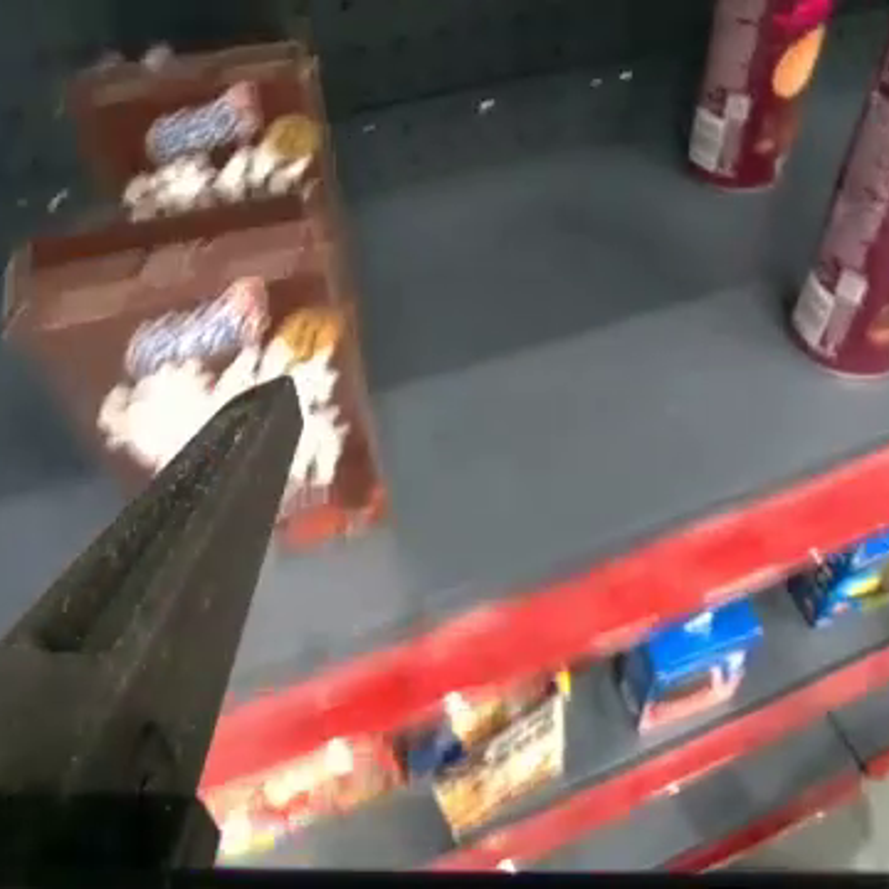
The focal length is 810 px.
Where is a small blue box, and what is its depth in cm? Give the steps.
Location: (680, 675)
Edges: (622, 696), (763, 635)
Size in the image = √((763 - 622)² + (696 - 635)²) = 154 px
Real size ≈ 13.0 cm
Depth = focal length × real size / size in the image = 810 × 13.0 / 154 = 68.4 cm
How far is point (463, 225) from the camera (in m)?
0.470
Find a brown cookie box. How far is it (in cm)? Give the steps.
Location: (169, 309)
Edges: (66, 409), (359, 360)
Size in the image = √((359 - 66)² + (409 - 360)²) = 297 px
Real size ≈ 8.9 cm
Depth = focal length × real size / size in the image = 810 × 8.9 / 297 = 24.3 cm
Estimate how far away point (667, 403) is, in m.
0.396
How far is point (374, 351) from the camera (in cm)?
41.0
